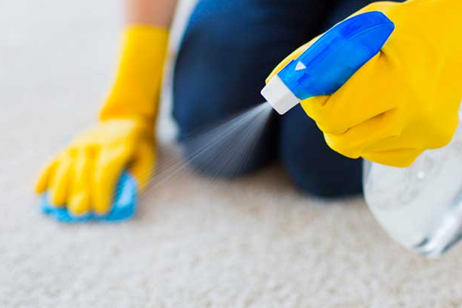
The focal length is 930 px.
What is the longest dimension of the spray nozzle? approx. 0.104 m
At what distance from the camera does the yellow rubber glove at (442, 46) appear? approx. 0.715 m
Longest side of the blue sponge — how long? approx. 0.092 m
